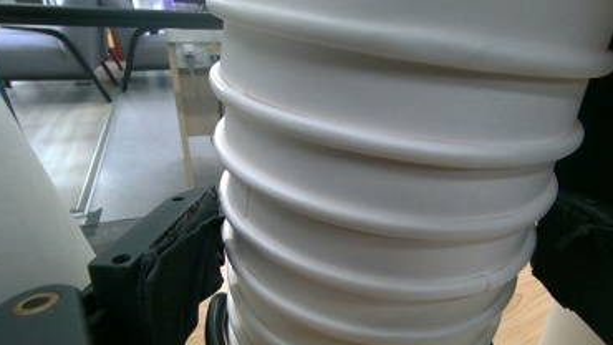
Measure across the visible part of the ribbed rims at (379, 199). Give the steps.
Physical size: about 6.4 cm
Opposite edges: (221, 199), (554, 199)
Apparent size = 554 - 221 = 333 px
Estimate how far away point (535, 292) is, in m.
0.335
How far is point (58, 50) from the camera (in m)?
2.409
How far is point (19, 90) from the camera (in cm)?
276.5
